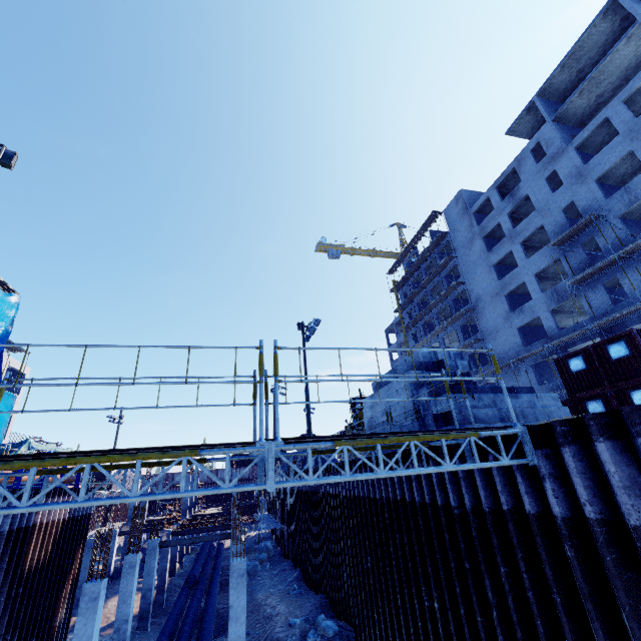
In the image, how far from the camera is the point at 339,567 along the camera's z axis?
13.7 metres

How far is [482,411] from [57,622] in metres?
20.1

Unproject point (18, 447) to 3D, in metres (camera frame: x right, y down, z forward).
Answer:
(-12.00, 5.03, 12.73)

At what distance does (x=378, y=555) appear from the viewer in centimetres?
1023

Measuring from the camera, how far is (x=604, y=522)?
4035mm

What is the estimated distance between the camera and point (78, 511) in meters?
15.9

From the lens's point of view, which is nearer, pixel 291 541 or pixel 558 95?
pixel 291 541

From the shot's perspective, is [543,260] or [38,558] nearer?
[38,558]

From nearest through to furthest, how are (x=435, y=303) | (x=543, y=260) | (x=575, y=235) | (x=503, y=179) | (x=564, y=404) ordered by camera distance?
(x=564, y=404)
(x=575, y=235)
(x=543, y=260)
(x=503, y=179)
(x=435, y=303)

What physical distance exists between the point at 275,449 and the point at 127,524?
38.0m

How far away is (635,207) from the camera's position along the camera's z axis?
24.9 meters

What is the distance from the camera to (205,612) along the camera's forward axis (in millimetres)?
15789

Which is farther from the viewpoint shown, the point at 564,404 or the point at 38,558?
the point at 564,404

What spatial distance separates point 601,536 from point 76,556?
21522 mm

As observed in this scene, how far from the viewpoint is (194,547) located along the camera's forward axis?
38.6m

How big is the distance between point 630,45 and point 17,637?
50775 millimetres

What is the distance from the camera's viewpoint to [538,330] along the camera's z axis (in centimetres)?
3484

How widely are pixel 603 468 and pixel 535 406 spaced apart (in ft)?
17.5

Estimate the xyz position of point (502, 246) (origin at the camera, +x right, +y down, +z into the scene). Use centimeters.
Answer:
(2031, -823, 3581)

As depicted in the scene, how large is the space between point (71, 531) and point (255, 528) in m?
44.8

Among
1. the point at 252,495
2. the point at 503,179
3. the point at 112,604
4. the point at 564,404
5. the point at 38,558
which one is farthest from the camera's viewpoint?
the point at 252,495

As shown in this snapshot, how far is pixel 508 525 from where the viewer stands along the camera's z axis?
5.37m

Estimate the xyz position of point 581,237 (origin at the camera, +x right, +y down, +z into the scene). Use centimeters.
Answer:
(2241, -710, 2753)
